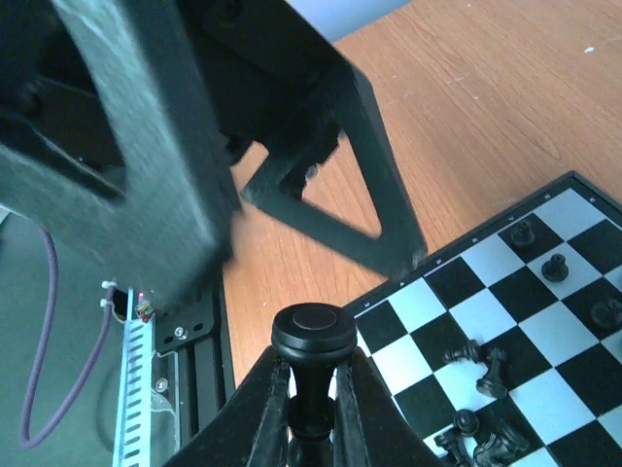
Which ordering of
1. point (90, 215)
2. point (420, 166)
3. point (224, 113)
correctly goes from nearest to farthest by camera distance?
point (90, 215) < point (224, 113) < point (420, 166)

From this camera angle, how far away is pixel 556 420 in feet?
0.71

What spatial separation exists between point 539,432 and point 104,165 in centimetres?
26.0

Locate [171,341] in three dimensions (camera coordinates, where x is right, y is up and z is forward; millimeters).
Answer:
(-139, -109, 378)

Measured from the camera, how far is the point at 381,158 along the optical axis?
0.399 feet

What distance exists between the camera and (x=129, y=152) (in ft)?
0.17

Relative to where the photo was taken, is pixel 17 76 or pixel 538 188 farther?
pixel 538 188

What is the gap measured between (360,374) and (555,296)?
0.768 ft

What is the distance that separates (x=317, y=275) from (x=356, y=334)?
265mm

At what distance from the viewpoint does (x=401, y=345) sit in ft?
0.90

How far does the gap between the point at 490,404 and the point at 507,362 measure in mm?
29

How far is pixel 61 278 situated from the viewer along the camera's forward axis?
502 mm

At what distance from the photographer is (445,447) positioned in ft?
0.73

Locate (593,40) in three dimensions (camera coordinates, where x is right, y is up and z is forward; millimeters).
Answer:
(273, 184, 363)

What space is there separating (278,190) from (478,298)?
7.52 inches

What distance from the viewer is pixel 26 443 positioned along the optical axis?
0.38 meters

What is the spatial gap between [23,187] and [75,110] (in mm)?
37

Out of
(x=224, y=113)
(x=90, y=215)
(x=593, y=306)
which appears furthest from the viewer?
(x=593, y=306)

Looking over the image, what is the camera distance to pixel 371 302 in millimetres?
299

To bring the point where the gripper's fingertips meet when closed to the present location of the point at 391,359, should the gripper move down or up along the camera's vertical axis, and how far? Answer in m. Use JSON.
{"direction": "down", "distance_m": 0.059}

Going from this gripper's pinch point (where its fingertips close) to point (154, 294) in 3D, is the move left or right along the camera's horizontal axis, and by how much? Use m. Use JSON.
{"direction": "left", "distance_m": 0.024}

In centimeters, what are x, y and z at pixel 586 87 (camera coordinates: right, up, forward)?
(25.0, 13.1, 34.1)

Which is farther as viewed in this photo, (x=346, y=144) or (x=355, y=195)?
(x=346, y=144)

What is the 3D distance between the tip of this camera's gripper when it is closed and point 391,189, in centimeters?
5.7

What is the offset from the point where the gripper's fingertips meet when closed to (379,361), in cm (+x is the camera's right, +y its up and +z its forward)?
(4.8, -6.1, 17.8)

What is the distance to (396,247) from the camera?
0.385 feet

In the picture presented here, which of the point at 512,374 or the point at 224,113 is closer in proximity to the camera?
the point at 224,113
